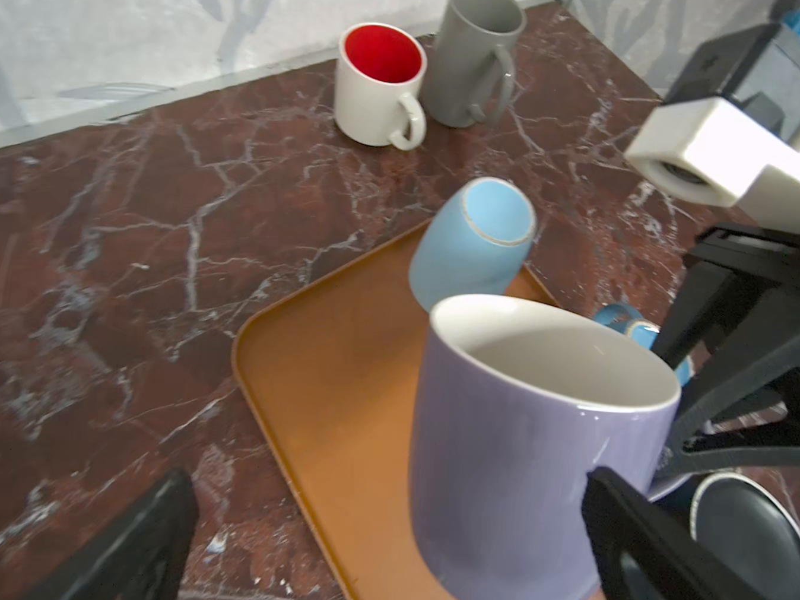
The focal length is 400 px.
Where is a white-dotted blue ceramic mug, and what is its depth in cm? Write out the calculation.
Position in the image: (477, 241)
Edge pixels: (430, 225), (517, 273)
Size in pixels = √((517 - 430)² + (273 - 225)²) = 99 px
Actual size ≈ 7.3 cm
Distance = focal length · actual size / size in pixels = 400 · 7.3 / 99 = 29.5 cm
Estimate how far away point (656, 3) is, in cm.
62.7
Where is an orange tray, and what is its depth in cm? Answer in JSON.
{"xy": [327, 352], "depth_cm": 32.2}
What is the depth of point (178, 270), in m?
0.331
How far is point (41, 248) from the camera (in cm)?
31.6
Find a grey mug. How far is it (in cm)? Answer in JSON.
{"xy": [449, 95], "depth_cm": 44.5}
